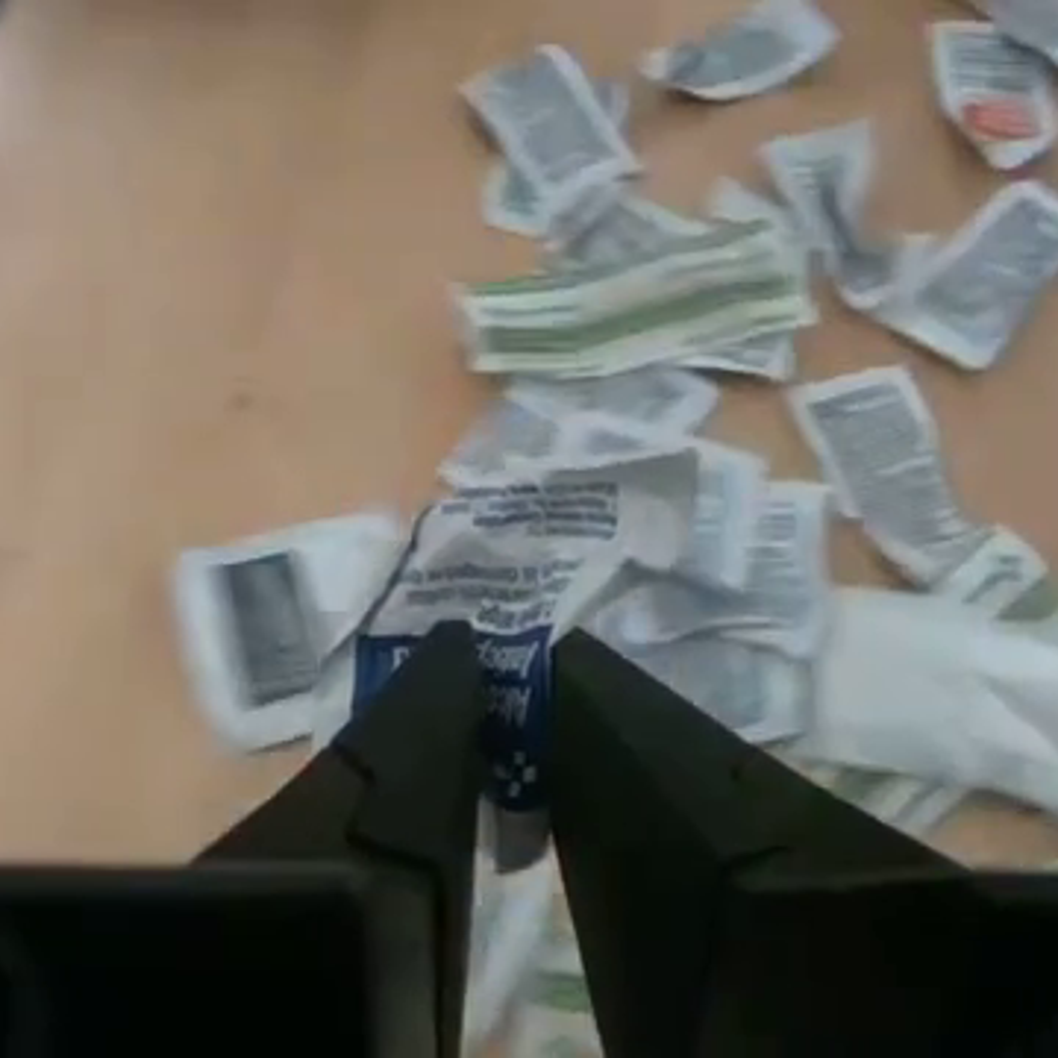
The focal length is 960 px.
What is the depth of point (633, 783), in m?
0.07
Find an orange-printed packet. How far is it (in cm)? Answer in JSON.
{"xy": [988, 74], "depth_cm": 27.6}
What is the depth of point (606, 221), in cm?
26.7
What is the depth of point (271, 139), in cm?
30.0
